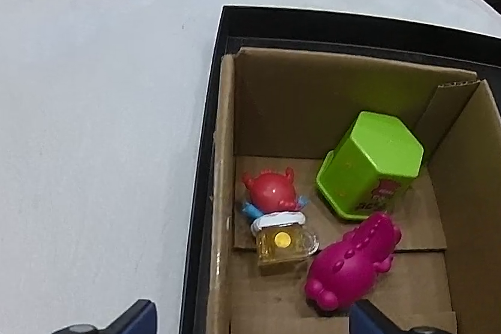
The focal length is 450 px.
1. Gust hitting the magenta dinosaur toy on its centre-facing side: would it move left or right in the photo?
right
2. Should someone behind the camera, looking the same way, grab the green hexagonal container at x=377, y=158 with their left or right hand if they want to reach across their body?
left
